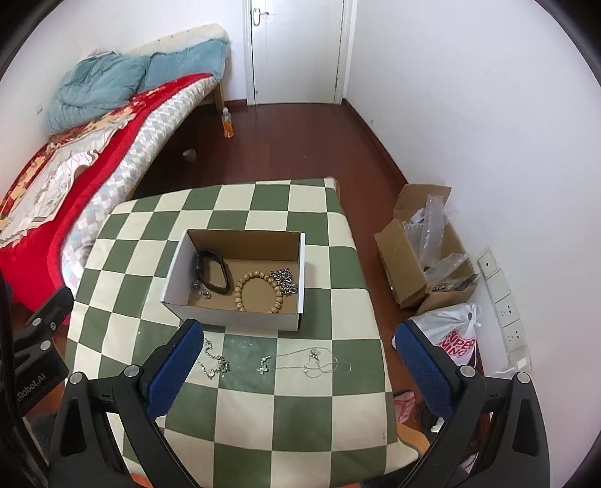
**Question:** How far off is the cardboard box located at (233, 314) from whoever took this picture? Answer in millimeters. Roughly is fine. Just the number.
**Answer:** 255

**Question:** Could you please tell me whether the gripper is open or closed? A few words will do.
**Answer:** The gripper is open

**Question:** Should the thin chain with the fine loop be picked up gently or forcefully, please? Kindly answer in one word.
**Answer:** Gently

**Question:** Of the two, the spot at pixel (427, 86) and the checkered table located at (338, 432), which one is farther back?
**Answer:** spot at pixel (427, 86)

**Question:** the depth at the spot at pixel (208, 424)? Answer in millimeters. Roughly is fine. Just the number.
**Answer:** 222

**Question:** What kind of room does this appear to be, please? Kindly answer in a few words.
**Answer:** A bedroom

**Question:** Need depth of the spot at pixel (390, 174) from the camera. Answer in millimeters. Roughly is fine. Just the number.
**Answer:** 1258

